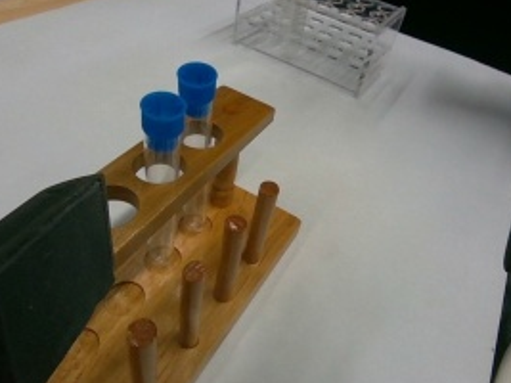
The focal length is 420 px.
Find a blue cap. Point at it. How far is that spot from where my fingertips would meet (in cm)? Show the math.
Where the fingertips would meet: at (305, 204), depth ≈ 11.4 cm
Blue cap: at (198, 75), depth ≈ 17.2 cm
Ahead = object depth − fingertip depth = 17.2 − 11.4 = 5.8 cm
Right of the fingertips ≈ -3.9 cm
Down from the fingertips ≈ -4.9 cm
Straight-line distance = √(ahead² + right² + down²) = √(5.8² + (-3.9)² + (-4.9)²) = 8.5 cm
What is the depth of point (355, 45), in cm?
42.4
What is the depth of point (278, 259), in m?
0.249
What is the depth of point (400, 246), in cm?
28.2
